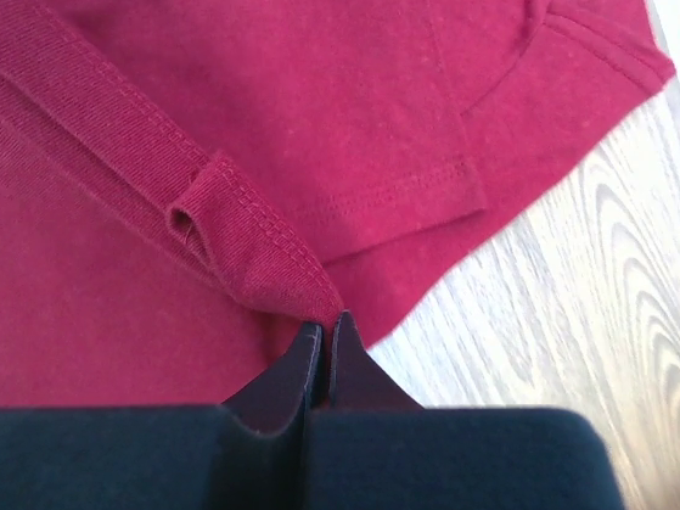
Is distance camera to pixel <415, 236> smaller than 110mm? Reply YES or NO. NO
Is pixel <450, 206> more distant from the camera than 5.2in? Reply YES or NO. YES
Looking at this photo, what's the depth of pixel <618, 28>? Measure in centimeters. 22.4cm
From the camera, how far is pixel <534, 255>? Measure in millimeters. 229mm
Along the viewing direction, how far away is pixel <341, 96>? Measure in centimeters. 19.9cm
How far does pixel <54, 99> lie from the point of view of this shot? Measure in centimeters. 12.8cm
